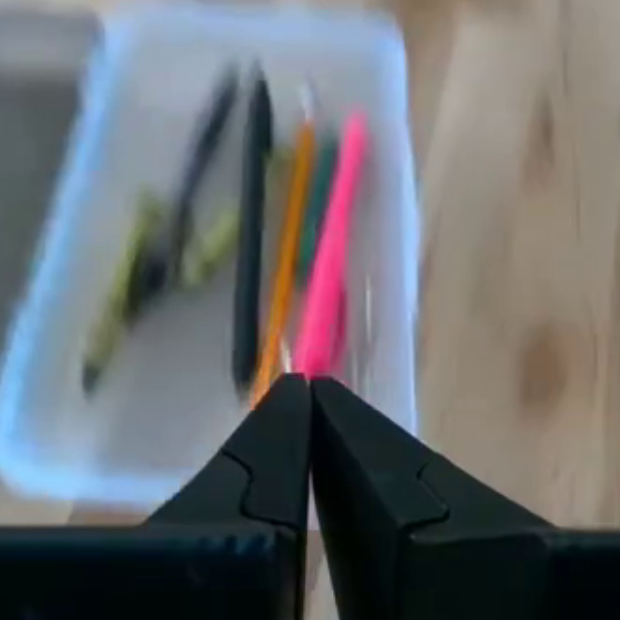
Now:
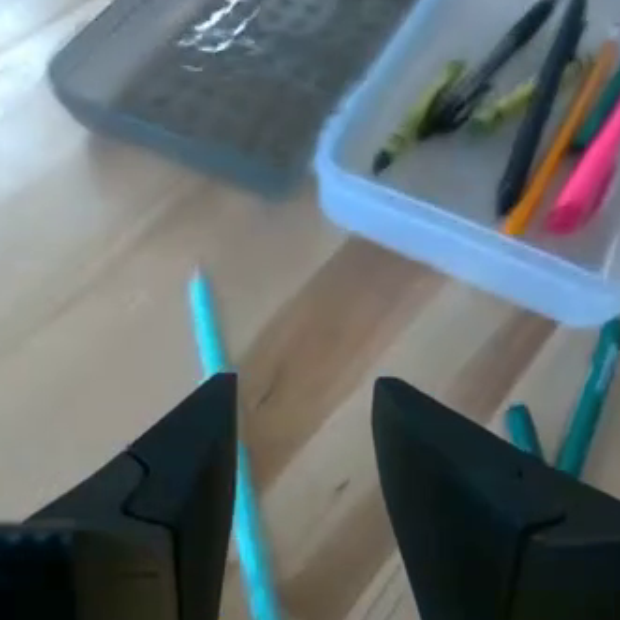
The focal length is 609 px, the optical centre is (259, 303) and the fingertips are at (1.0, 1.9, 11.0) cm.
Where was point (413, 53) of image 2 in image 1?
[91, 210]
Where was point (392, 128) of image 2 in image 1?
[92, 319]
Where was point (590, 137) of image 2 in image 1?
[314, 249]
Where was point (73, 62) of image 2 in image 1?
out of view
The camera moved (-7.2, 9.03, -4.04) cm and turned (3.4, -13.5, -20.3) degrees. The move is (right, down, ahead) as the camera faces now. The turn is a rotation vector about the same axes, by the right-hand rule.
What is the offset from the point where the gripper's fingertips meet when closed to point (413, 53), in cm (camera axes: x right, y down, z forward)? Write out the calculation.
Match in image 1: (91, 210)
Lens distortion: small
Corrected for the turn = (91, 210) rotated by (-3.4, 13.5, 20.3) degrees = (271, 223)
Parallax in y = 223 − 53 = 170 px
Pixels from centre = 223 − 303 = -80 px
Depth = (focal length × move down − pixels from centre × move ahead) ÷ parallax = (609 × 9.03 − (-80) × (-4.04)) ÷ 170 = (5499.27 − 323.2) ÷ 170 = 5176.07 ÷ 170 = 30.4 cm
Right of the camera = (x − centre x) × depth ÷ focal length = (413 − 259) × 30.4 ÷ 609 = 7.7 cm
Down from the camera = (y − centre y) × depth ÷ focal length = (53 − 303) × 30.4 ÷ 609 = -12.5 cm
Offset = (right, down, depth) − fingertips = (7.7, -12.5, 30.4) − (1.0, 1.9, 11.0) = (6.7, -14.4, 19.4) cm
Is that point where the fingertips would close? no
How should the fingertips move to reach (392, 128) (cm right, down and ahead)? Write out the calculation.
Match in image 1: (92, 319)
Lens distortion: small
Corrected for the turn = (92, 319) rotated by (-3.4, 13.5, 20.3) degrees = (235, 321)
Parallax in y = 321 − 128 = 193 px
Pixels from centre = 321 − 303 = 18 px
Depth = (focal length × move down − pixels from centre × move ahead) ÷ parallax = (609 × 9.03 − 18 × (-4.04)) ÷ 193 = (5499.27 − (-72.72)) ÷ 193 = 5571.99 ÷ 193 = 28.9 cm
Right of the camera = (x − centre x) × depth ÷ focal length = (392 − 259) × 28.9 ÷ 609 = 6.3 cm
Down from the camera = (y − centre y) × depth ÷ focal length = (128 − 303) × 28.9 ÷ 609 = -8.3 cm
Offset = (right, down, depth) − fingertips = (6.3, -8.3, 28.9) − (1.0, 1.9, 11.0) = (5.3, -10.2, 17.9) cm
Is that point where the fingertips would close? no
